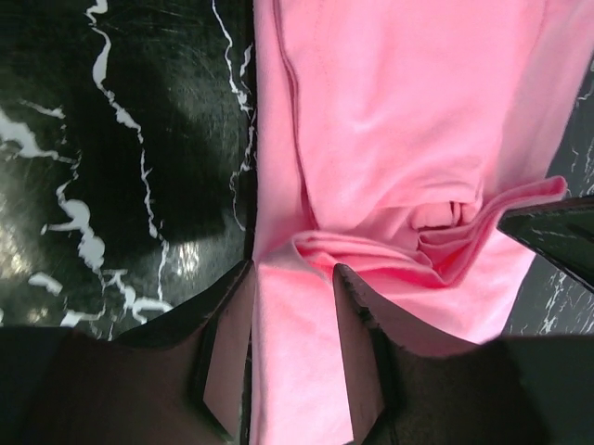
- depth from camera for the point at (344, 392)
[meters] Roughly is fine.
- around 0.23 m
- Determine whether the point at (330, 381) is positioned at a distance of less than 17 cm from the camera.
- no
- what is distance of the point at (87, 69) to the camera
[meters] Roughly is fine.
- around 0.11 m
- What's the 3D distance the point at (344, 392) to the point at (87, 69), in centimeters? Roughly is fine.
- around 22 cm
